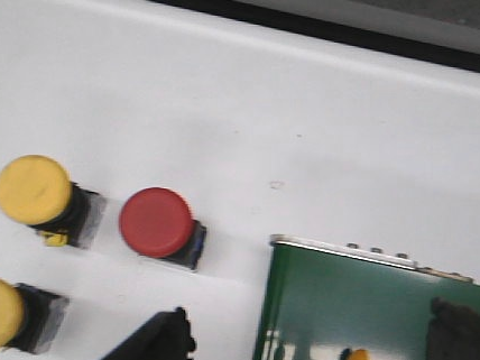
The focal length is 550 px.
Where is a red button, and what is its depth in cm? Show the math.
Position in the image: (156, 222)
Endpoints: (136, 193), (175, 252)
Size in the image = sqrt((175 - 136)**2 + (252 - 193)**2) = 71 px
True size ~ 3.8 cm
Distance from the camera = focal length * true size / size in the image = 550 * 3.8 / 71 = 29.4 cm
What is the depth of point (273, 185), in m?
0.382
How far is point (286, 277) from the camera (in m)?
0.301
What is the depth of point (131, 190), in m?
0.373
